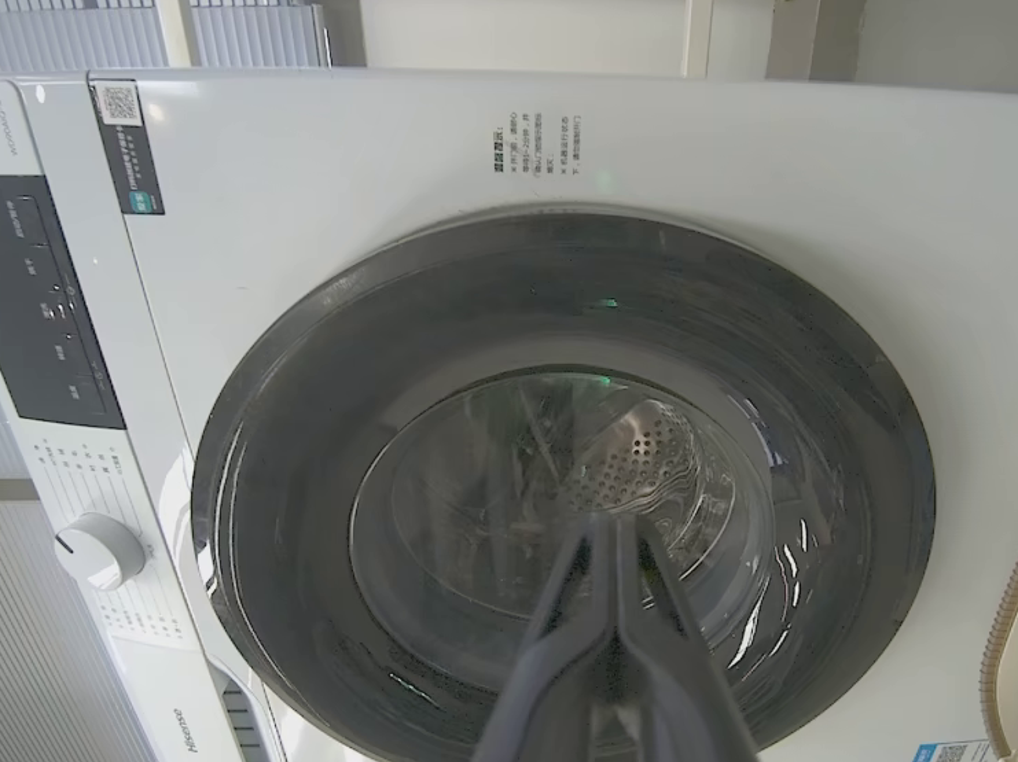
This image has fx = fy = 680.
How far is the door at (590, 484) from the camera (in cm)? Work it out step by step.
Physical size ≈ 41.2 cm
Edges: (211, 527), (926, 446)
Size in the image = √((926 − 211)² + (527 − 446)²) = 720 px
Depth = focal length × physical size ÷ size in the image = 680 × 41.2 ÷ 720 = 38.9 cm
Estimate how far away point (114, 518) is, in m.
0.449
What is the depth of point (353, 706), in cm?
48.8
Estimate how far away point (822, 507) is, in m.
0.417
